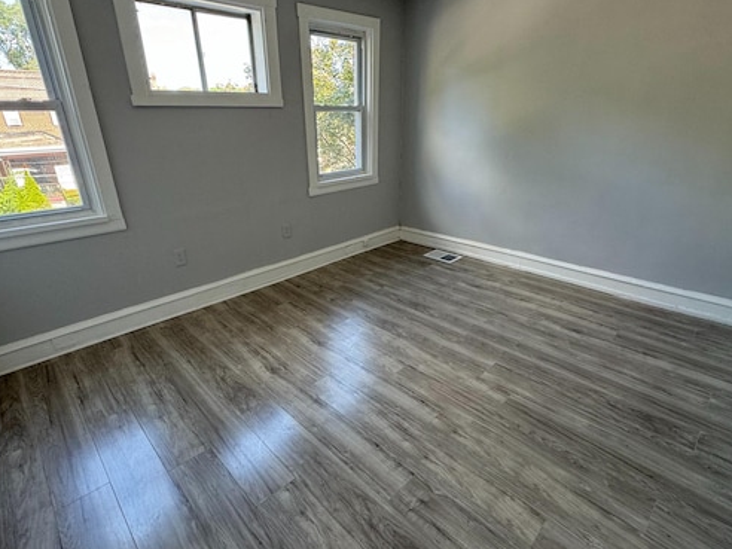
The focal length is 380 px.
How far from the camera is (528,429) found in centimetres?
173

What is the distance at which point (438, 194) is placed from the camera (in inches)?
155

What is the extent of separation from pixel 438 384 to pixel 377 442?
0.52 metres

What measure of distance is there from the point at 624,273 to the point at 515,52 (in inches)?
77.3

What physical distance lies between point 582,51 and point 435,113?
1333 mm

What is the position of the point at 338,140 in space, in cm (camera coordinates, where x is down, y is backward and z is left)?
(-128, -361, 27)

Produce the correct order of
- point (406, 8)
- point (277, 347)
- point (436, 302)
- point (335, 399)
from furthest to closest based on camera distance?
point (406, 8) → point (436, 302) → point (277, 347) → point (335, 399)

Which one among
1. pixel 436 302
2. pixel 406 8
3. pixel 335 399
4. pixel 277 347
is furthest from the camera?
pixel 406 8

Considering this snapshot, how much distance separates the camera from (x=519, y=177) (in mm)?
3318

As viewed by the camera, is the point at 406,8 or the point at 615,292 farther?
the point at 406,8

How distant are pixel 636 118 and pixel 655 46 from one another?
0.43m

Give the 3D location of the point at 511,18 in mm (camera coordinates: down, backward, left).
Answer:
(-2040, -3021, -1157)

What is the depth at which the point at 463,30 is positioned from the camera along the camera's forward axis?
3.32 m

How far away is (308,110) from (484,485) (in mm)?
2927

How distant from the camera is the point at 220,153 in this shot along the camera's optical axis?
108 inches

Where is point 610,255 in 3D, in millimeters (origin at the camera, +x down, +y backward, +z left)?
(-151, -2981, -1937)

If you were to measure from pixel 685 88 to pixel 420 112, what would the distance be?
6.96ft

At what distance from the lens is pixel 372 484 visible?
1.48 meters

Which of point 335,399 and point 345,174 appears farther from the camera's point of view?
point 345,174

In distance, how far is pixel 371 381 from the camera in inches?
81.3

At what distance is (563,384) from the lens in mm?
2018

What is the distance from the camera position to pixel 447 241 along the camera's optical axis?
403 cm

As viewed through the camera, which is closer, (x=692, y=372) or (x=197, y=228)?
(x=692, y=372)
